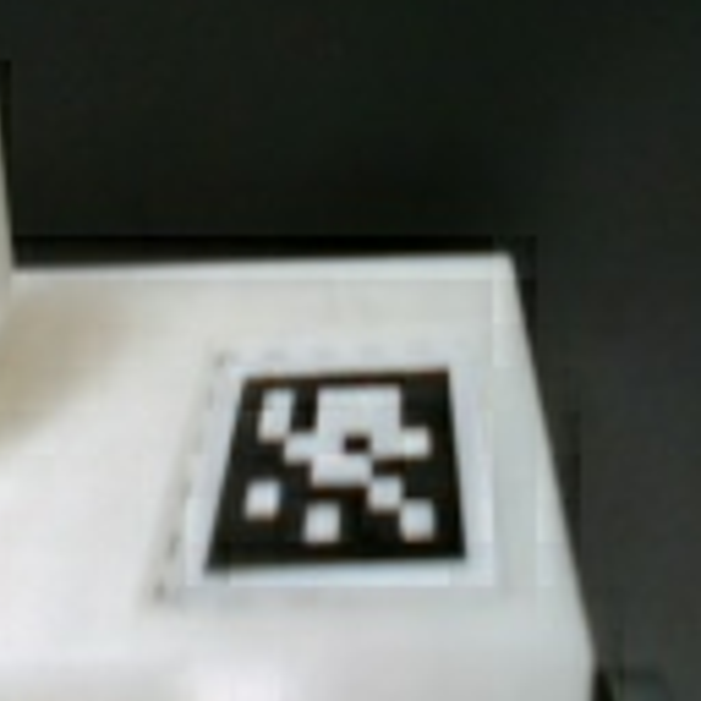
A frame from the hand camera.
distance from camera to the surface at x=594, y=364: 11.4 centimetres
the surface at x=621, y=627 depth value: 12.2 centimetres
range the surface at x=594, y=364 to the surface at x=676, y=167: 1.8 centimetres
